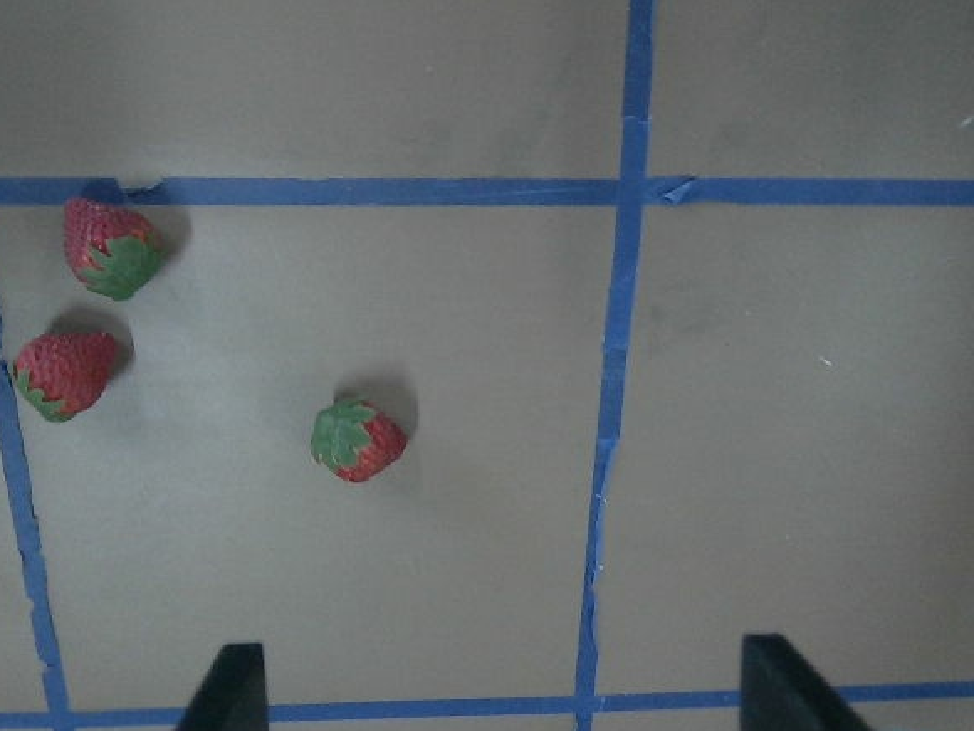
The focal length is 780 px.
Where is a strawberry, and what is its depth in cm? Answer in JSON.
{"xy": [356, 441], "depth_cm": 28.6}
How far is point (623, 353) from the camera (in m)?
0.313
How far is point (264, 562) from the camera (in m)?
0.335
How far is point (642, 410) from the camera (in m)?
0.321
